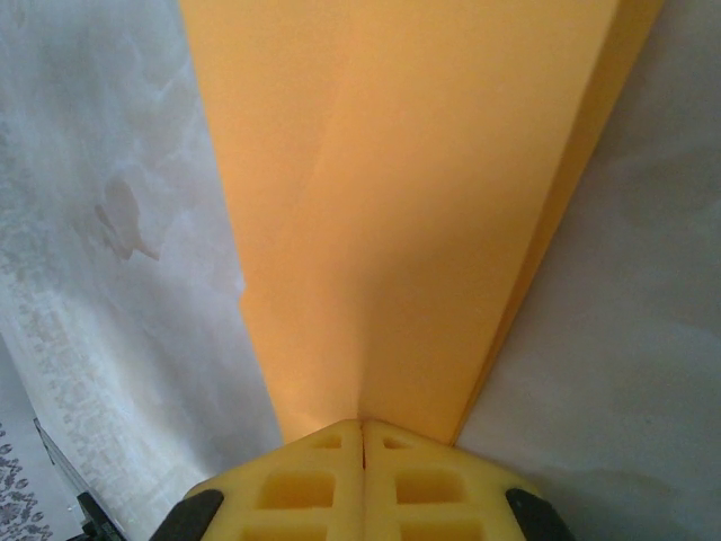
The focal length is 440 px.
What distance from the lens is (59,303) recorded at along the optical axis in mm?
259

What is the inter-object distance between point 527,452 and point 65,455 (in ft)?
1.938

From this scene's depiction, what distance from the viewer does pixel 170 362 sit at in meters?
0.160

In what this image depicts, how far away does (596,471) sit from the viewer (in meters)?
0.060

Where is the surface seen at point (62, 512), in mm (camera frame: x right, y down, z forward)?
(-452, 359, 664)

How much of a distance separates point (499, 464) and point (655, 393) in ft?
0.094

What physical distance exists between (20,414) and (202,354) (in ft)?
2.176

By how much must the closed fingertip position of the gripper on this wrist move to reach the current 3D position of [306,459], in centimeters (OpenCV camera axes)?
(-1.0, -0.5, -2.0)

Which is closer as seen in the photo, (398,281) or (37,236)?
(398,281)

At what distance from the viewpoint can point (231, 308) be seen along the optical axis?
0.378 feet

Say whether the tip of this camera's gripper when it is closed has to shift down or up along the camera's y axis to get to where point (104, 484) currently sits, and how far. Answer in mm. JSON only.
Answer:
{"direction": "down", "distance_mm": 144}

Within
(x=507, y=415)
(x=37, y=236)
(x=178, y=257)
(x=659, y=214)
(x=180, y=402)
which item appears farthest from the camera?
(x=37, y=236)

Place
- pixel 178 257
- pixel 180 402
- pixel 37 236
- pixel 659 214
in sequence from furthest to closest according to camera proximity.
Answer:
pixel 37 236 > pixel 180 402 > pixel 178 257 > pixel 659 214

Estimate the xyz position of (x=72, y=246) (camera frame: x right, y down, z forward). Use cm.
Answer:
(-13.0, -1.3, 19.7)

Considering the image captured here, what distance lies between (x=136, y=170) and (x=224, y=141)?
5.2 centimetres

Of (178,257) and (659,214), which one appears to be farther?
(178,257)

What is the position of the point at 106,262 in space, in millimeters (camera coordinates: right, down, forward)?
(-99, -5, 172)

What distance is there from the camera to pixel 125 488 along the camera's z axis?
312 mm

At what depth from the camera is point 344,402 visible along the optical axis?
9.0cm

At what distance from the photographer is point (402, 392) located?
0.078 m

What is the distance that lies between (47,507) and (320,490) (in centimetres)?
79.8

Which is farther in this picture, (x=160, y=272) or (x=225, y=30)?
(x=160, y=272)

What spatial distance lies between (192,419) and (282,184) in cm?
12.1

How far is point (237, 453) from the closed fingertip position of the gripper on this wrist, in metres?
0.072

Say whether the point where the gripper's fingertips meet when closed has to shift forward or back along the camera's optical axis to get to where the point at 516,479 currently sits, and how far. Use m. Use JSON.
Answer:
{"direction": "back", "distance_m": 0.027}

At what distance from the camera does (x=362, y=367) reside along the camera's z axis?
82 mm

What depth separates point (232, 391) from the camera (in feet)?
0.433
